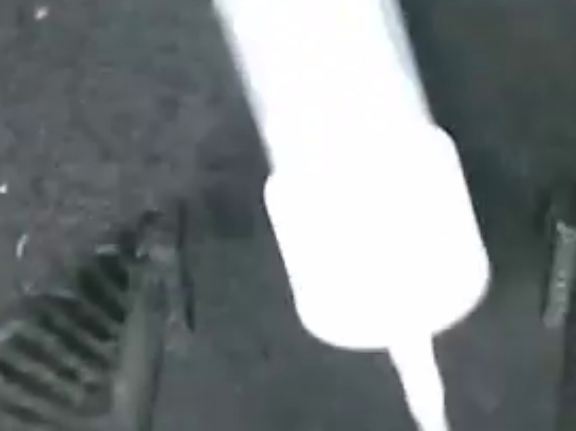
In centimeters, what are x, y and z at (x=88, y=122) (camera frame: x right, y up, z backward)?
(-2.7, 1.3, -13.1)

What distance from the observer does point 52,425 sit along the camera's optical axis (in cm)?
9.8

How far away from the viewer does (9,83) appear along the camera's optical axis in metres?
0.129

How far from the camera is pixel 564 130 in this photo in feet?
0.413

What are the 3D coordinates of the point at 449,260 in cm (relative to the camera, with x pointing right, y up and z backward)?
(2.0, -0.5, -12.0)

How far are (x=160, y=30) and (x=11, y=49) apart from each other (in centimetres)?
2.0

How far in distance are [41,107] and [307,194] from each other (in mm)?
41

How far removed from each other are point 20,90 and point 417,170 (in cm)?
5.5

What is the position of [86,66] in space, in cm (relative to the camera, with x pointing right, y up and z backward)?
(-2.7, 2.0, -12.6)

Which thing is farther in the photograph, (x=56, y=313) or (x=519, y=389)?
(x=519, y=389)

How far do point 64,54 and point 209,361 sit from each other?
5.4cm

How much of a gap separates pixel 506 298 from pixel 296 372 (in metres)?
0.034

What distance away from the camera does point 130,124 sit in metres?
0.131

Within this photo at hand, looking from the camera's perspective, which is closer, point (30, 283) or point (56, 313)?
point (56, 313)

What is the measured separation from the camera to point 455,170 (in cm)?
12.3

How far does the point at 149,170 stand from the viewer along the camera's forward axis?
0.443ft

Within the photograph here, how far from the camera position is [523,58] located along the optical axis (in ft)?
0.395

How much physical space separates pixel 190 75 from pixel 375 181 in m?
0.029

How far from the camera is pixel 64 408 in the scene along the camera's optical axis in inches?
3.92

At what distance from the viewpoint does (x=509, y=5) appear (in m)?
0.117
